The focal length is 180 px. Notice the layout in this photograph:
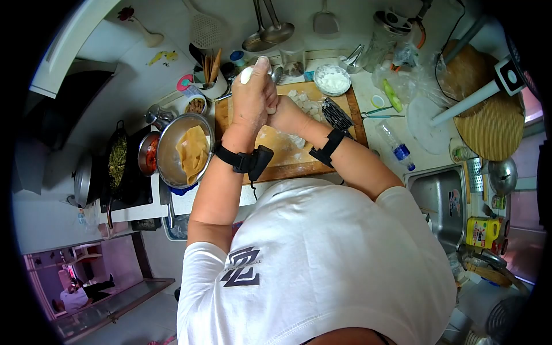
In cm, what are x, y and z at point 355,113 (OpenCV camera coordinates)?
(27.8, -27.0, 58.6)

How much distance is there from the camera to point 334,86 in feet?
1.827

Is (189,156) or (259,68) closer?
(259,68)

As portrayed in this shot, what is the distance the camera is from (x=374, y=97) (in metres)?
0.602

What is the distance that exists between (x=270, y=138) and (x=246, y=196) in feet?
0.760

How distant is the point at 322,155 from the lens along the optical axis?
14.08 inches

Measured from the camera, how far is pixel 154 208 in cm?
72.1

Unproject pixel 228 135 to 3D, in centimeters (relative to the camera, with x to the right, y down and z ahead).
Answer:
(-8.7, -8.1, 27.4)

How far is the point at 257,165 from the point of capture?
343mm

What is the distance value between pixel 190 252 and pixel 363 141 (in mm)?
621

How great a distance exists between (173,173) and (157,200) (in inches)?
8.20

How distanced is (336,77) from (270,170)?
43.9cm

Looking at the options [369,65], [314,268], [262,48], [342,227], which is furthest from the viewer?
[369,65]

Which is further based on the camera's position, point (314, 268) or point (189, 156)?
point (189, 156)

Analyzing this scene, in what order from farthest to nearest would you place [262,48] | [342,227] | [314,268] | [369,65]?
1. [369,65]
2. [262,48]
3. [342,227]
4. [314,268]

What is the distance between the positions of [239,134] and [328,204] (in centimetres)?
17.5

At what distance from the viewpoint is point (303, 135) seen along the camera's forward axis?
1.107 ft

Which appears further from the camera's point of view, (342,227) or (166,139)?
(166,139)

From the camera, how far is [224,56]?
574 mm

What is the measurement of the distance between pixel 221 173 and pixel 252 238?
12.2cm

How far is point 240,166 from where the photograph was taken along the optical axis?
297mm

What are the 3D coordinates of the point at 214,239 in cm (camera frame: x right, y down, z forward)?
(-11.9, 9.7, 28.6)

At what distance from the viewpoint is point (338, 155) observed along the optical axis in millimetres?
328
